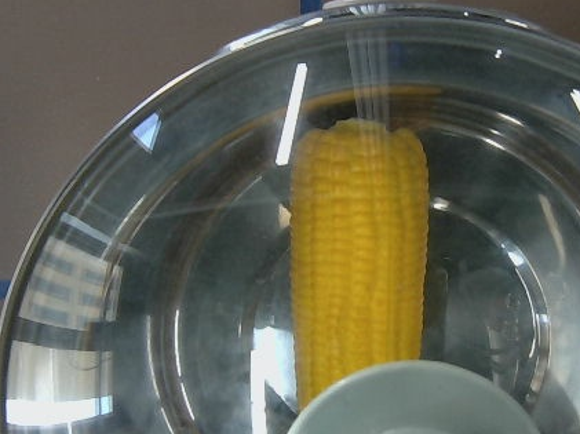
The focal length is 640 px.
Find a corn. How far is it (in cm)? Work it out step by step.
Location: (358, 181)
Endpoints: (291, 263), (425, 263)
Span in the image = 425 - 291 = 134 px
Actual span ≈ 4.9 cm
Depth = focal length * actual span / span in the image = 640 * 4.9 / 134 = 23.4 cm
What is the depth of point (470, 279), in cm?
28.8
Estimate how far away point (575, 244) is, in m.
0.26
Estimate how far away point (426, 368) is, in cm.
15.4
